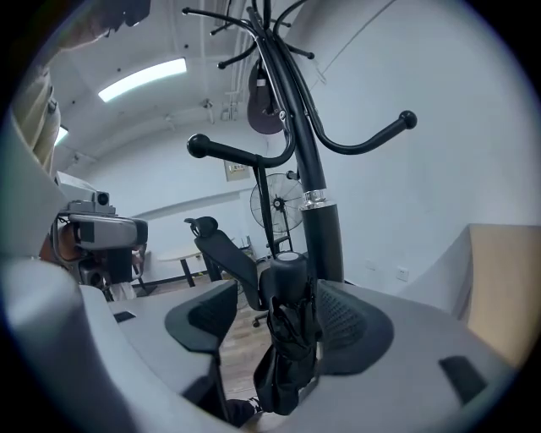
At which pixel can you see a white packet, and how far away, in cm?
not in view
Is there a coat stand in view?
yes
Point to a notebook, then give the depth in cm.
not in view
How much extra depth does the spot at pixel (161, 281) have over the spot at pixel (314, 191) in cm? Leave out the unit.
179.8
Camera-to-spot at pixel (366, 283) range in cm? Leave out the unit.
92.8
